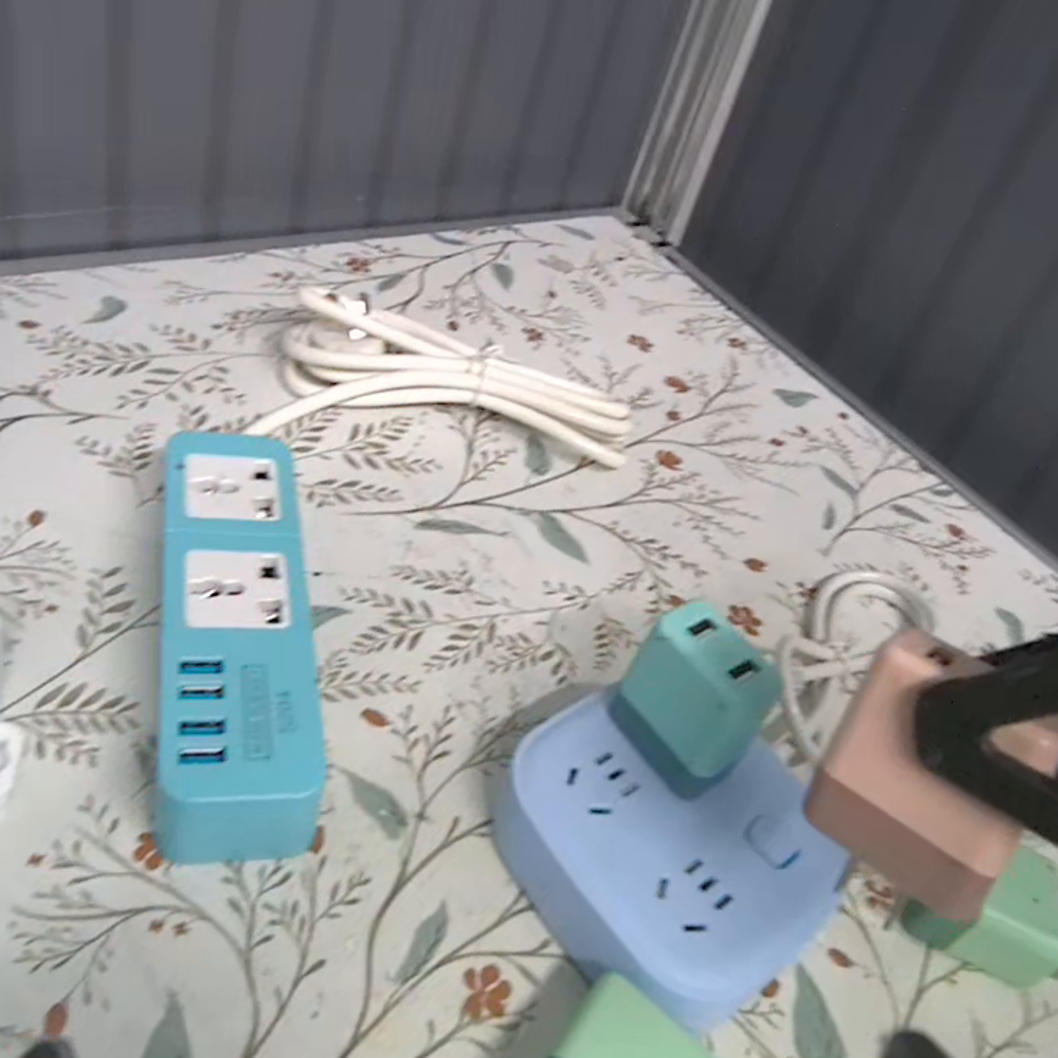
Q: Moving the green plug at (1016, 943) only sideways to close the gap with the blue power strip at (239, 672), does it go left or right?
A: left
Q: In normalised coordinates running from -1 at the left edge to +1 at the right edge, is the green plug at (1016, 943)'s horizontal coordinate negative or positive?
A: positive
